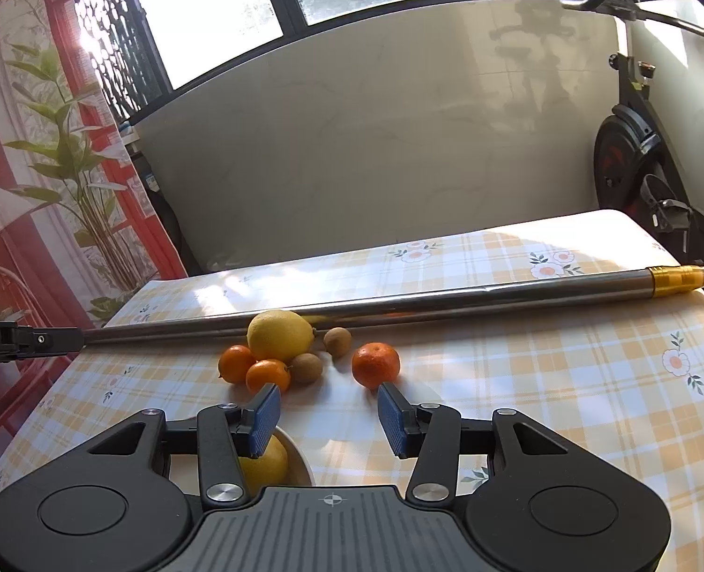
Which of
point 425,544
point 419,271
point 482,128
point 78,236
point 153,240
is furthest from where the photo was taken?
point 482,128

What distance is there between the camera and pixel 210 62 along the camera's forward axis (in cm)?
137.0

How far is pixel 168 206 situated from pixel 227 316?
1.50 meters

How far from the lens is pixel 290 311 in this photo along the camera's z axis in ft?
1.09

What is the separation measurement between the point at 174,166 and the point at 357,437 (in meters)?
1.75

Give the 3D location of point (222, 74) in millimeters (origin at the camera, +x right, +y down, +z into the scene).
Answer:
(-547, -944, 1268)

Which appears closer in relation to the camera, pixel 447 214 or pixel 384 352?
pixel 384 352

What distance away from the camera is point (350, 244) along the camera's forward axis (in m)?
1.60

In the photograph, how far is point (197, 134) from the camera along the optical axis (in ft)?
4.73

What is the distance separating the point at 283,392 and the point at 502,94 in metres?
1.32

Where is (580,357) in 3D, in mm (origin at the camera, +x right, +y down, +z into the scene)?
(187, 54, 238)

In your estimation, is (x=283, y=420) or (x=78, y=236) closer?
(x=283, y=420)

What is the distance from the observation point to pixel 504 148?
121.7 centimetres

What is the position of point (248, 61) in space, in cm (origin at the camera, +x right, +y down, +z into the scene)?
(-41.6, -96.3, 121.9)

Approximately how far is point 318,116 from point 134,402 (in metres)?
1.28

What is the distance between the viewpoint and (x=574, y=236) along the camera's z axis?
0.39 meters

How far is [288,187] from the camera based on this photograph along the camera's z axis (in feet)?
4.96

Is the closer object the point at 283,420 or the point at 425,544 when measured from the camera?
the point at 425,544

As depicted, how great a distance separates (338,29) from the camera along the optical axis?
1.09 metres

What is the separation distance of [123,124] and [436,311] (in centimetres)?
193.7

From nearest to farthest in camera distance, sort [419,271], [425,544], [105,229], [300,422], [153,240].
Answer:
[425,544] < [300,422] < [419,271] < [105,229] < [153,240]

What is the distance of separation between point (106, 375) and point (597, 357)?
59.2cm

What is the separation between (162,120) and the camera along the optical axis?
4.679 feet
